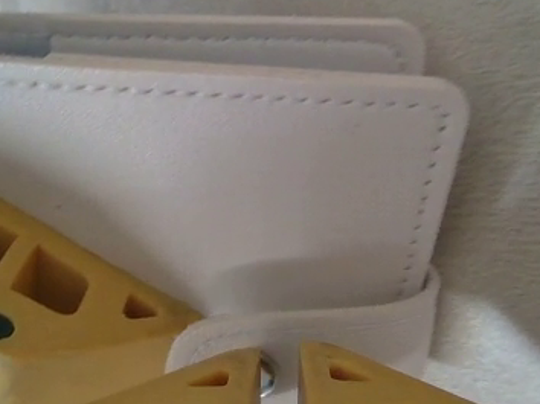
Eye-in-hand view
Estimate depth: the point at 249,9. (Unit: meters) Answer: 0.127 m
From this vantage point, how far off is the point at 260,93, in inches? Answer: 3.1 in
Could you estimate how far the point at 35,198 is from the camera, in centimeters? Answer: 9.4 cm
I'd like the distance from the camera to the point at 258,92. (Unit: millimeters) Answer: 79 mm
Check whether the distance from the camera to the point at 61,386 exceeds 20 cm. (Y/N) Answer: N
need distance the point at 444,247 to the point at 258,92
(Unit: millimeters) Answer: 47 mm
